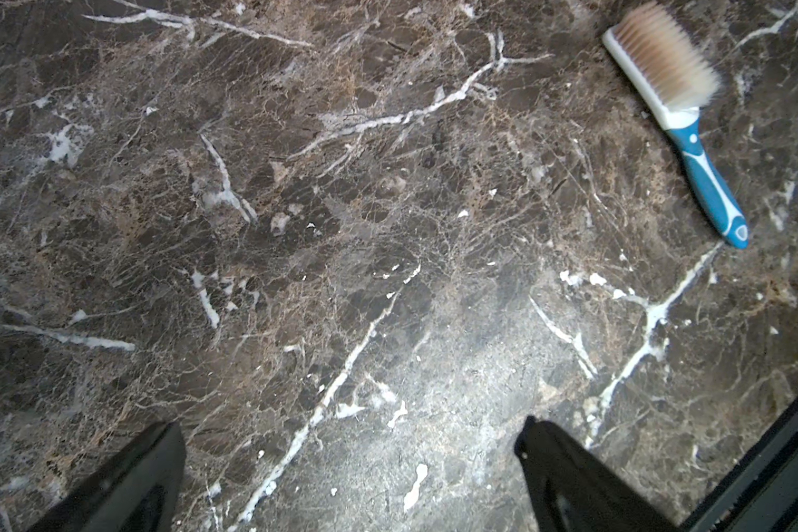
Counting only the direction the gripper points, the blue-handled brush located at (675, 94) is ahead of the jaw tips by twenty-two centimetres.
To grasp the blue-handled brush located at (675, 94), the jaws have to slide right.
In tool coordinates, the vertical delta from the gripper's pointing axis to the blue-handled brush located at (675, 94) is six centimetres up.
